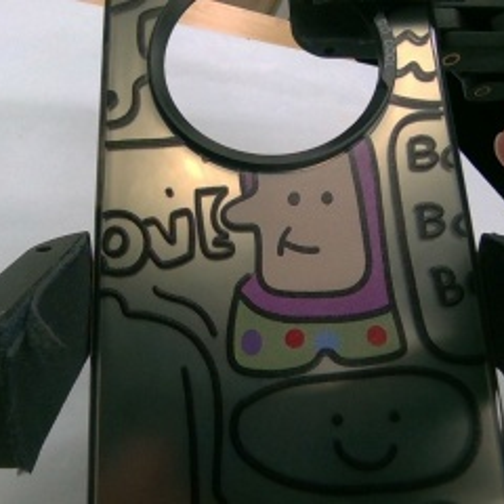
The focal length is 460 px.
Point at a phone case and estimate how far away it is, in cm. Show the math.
Position in the image: (295, 374)
Opposite edges: (99, 251), (473, 251)
Span in the image = 473 − 99 = 374 px
Actual span ≈ 7.1 cm
Depth = focal length × actual span / span in the image = 460 × 7.1 / 374 = 8.7 cm
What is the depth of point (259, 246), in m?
0.086
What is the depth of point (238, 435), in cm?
7.8
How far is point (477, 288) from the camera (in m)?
0.084
